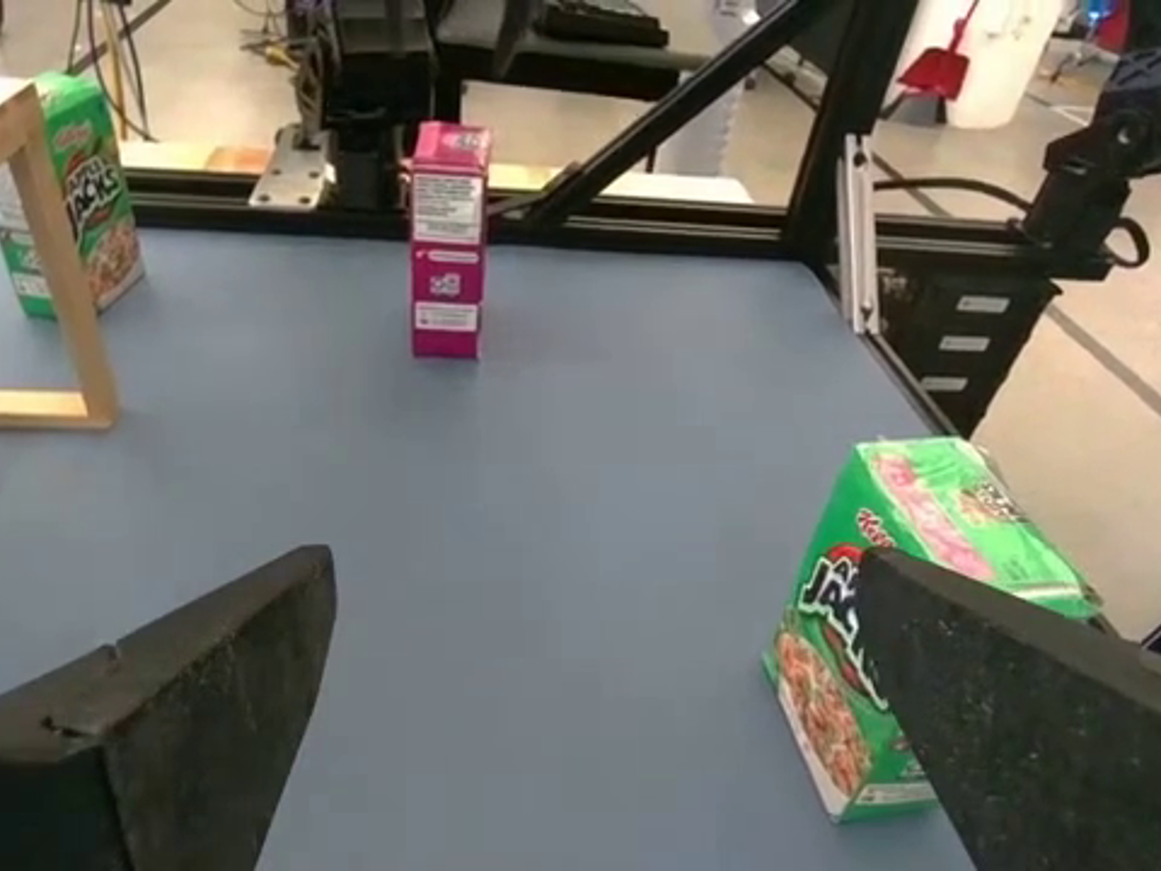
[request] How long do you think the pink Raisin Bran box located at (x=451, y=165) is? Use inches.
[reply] about 5.3 inches
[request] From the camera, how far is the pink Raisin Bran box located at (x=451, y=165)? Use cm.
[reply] about 41.6 centimetres
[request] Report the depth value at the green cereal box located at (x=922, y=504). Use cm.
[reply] about 23.5 centimetres
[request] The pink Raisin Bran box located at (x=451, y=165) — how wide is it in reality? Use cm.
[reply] about 4.0 centimetres
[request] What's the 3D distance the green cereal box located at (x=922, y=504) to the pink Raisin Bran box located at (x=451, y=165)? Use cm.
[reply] about 29.4 centimetres
